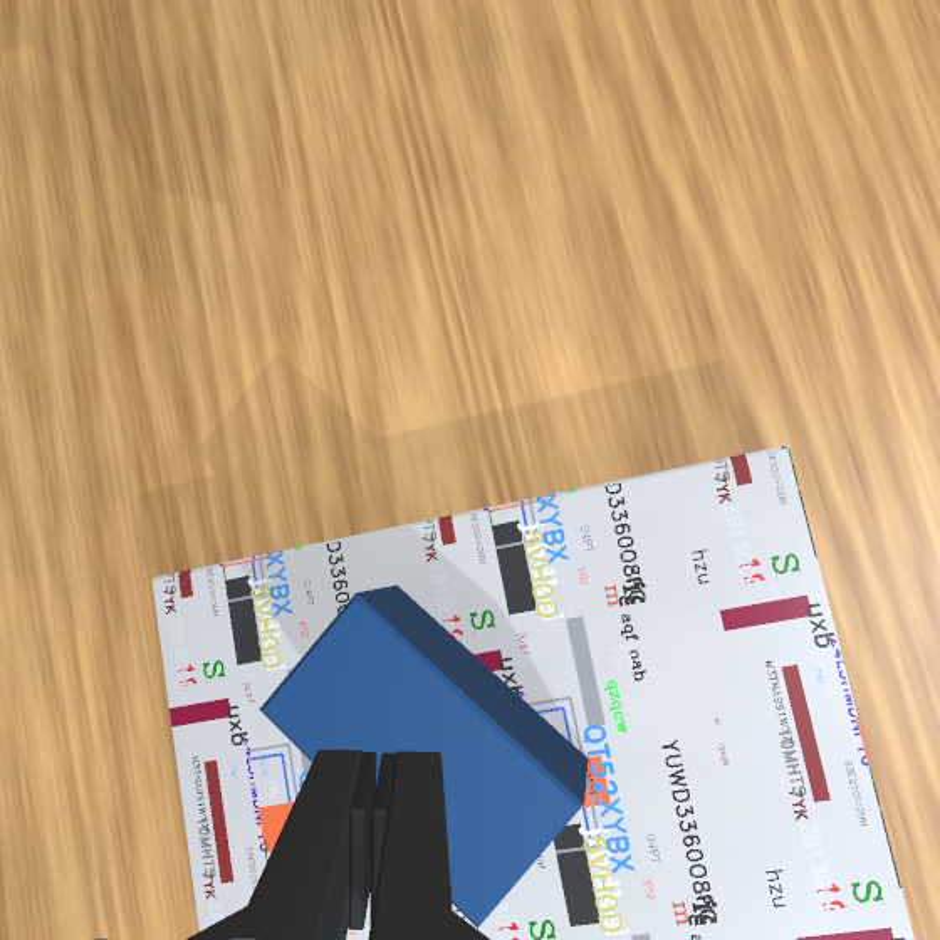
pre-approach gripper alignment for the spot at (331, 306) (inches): left by 1.3, up by 3.1
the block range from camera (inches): 7.0
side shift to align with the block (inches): right by 0.4
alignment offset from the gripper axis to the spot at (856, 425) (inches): right by 5.3, up by 1.6
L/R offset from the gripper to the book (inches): right by 2.3
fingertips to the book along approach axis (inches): 3.7
